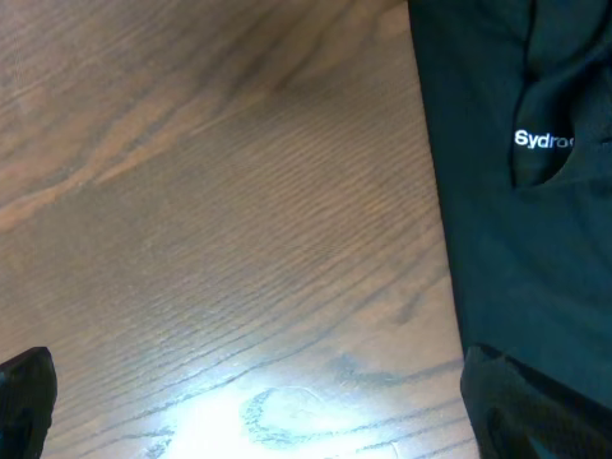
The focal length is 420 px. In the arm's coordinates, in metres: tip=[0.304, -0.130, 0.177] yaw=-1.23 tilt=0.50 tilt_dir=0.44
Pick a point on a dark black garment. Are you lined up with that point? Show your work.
Dark black garment: pixel (543, 70)
Spot straight below the gripper: (271, 299)
Offset right in the picture ≈ 0.173 m
Offset up in the picture ≈ 0.147 m
Picture right, in the arm's axes = (cos(yaw), sin(yaw)) = (cos(-1.23), sin(-1.23)) = (0.334, -0.942)
Picture up, in the arm's axes = (-sin(yaw), cos(yaw)) = (0.942, 0.334)
Move = offset right × picture right + offset up × picture up = 0.173 × (0.334, -0.942) + 0.147 × (0.942, 0.334) = (0.196, -0.114) m
Goal = tip + move = (0.304, -0.130) + (0.196, -0.114) = (0.500, -0.244) m
Length of the move = √(0.196² + (-0.114)²) = 0.227 m
Lined up (within 0.02 m)? 0.227 ≥ 0.02, so no
